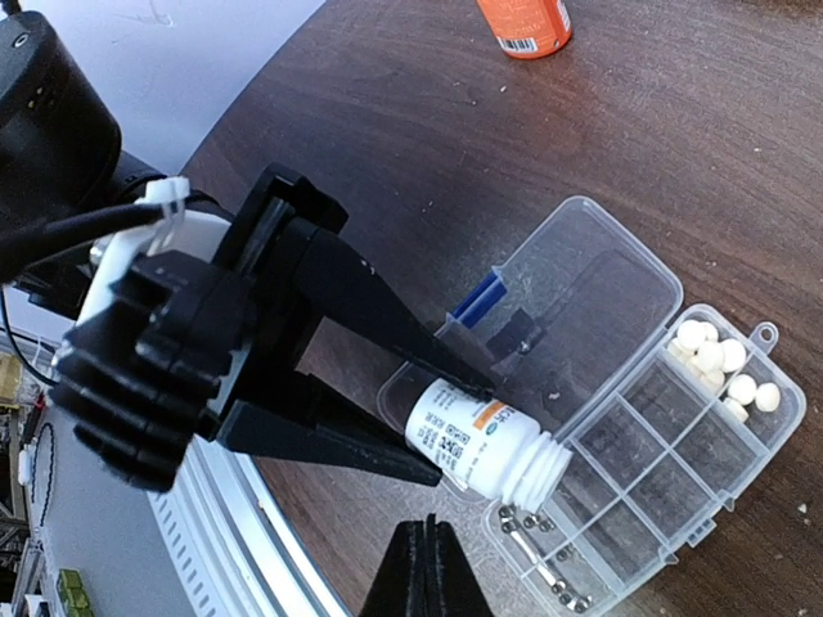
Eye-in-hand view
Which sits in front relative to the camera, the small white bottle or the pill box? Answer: the small white bottle
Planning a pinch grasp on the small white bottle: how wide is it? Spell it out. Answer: three centimetres
